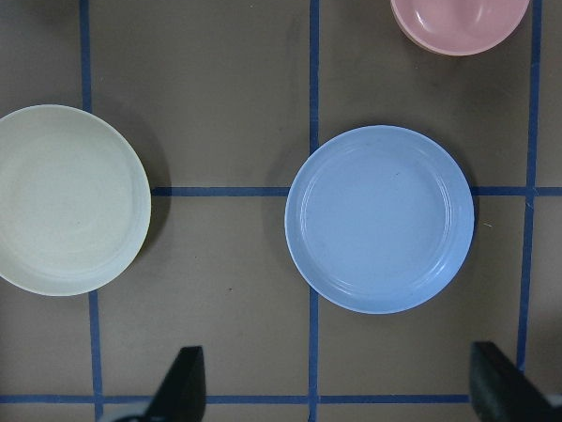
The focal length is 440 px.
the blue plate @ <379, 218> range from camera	484 millimetres
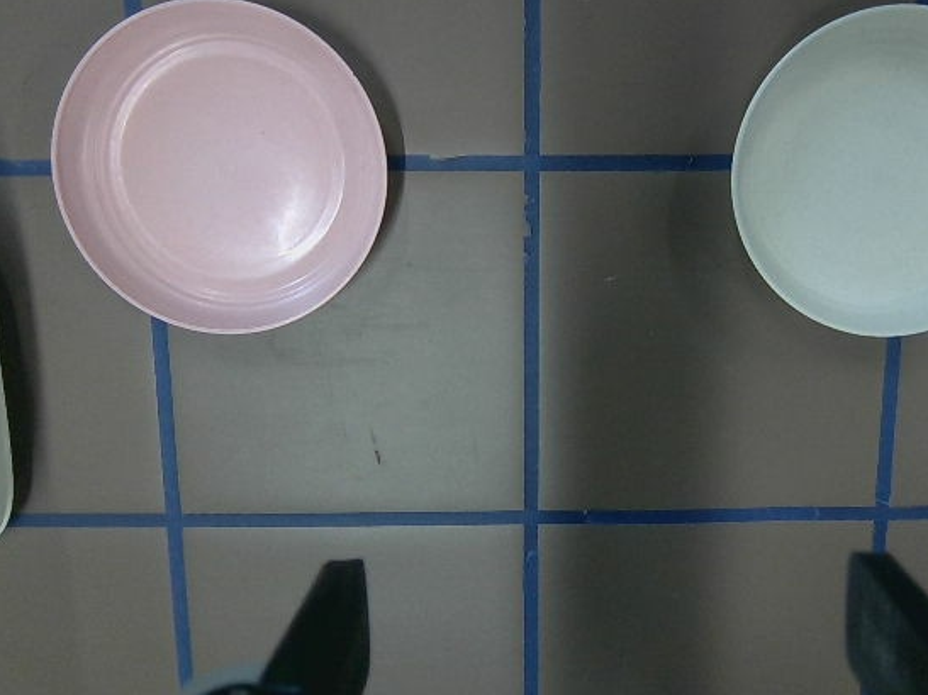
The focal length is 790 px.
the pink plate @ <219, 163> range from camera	493 millimetres
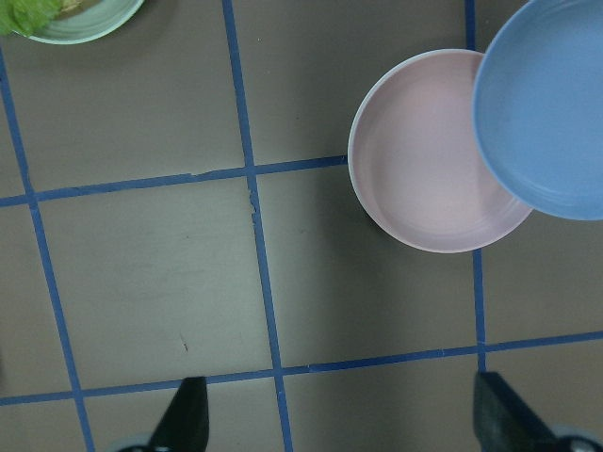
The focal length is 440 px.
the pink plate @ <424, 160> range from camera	469 millimetres
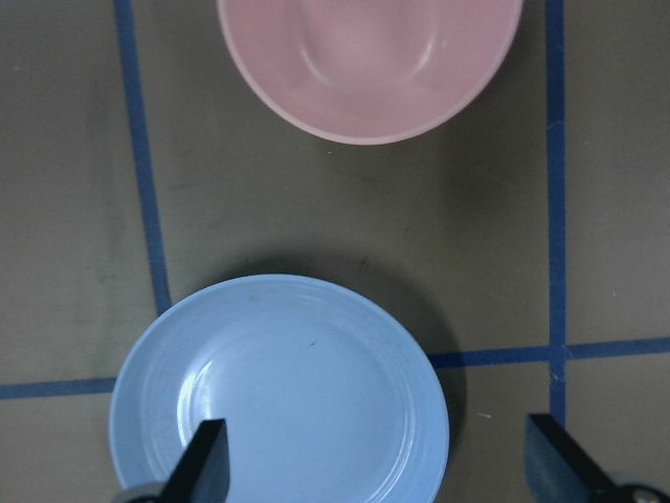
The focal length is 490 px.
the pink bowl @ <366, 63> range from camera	270 millimetres
